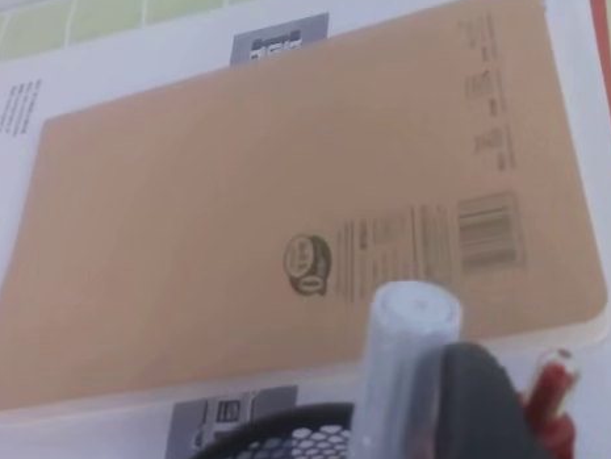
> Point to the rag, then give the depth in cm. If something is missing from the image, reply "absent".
absent
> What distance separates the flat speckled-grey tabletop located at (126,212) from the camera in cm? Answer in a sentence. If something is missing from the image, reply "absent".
absent
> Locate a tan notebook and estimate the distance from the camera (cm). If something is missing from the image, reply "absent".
(264,212), 28.1 cm
